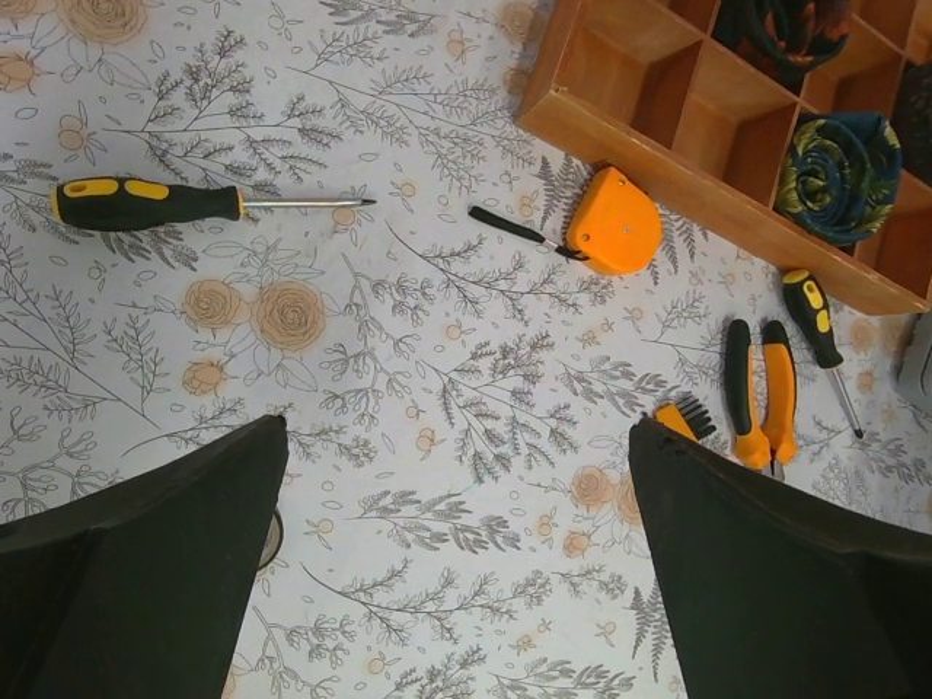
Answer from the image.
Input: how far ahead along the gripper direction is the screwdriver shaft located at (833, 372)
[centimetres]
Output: 19.4
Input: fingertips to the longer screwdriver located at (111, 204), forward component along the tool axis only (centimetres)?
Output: 14.5
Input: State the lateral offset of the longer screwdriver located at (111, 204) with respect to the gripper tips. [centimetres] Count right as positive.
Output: -16.6
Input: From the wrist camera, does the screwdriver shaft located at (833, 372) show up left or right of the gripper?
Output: right
